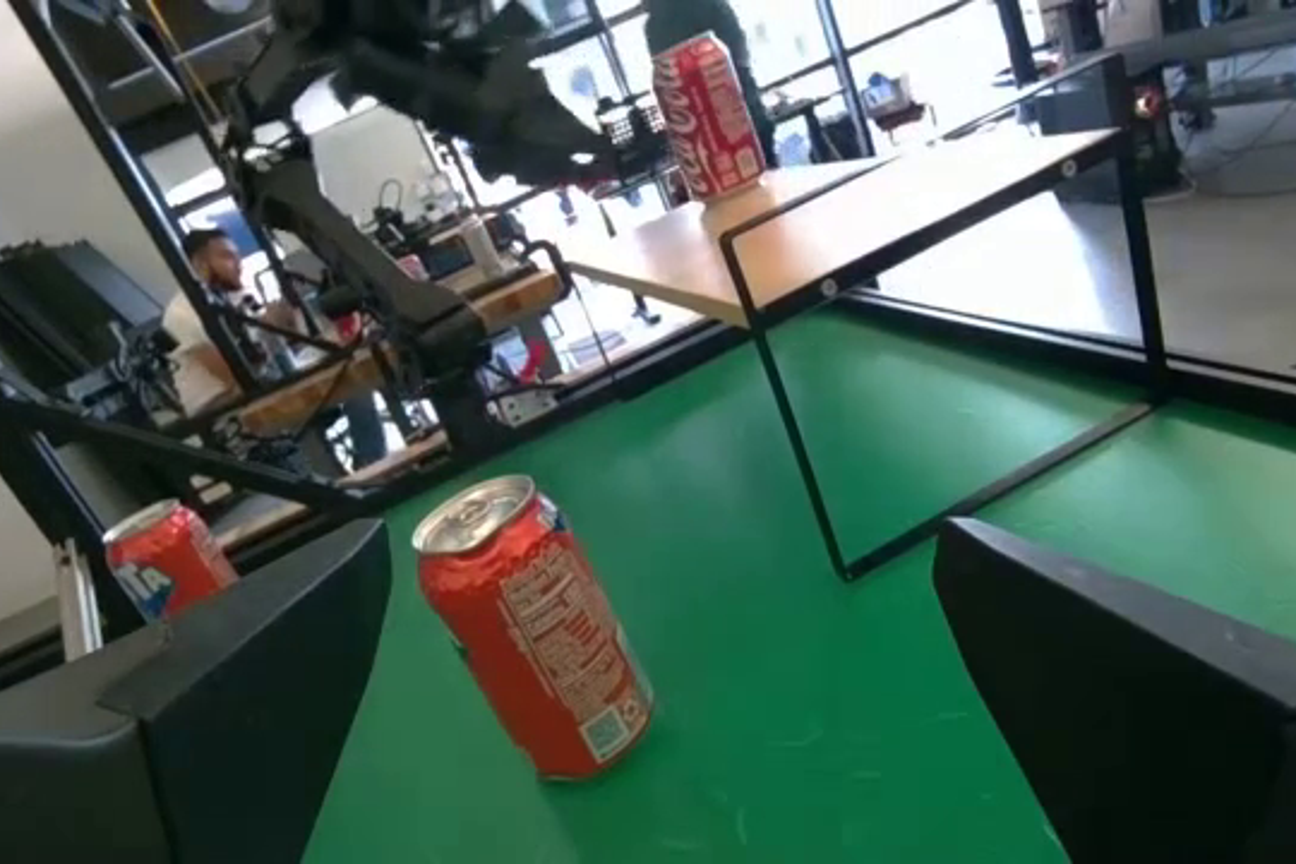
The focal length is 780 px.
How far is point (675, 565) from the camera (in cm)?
47.1
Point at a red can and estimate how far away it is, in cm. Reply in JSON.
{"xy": [685, 70], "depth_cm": 58.1}
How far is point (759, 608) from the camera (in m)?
0.402
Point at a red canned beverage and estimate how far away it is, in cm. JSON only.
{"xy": [507, 584], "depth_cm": 30.1}
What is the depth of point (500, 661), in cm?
31.5
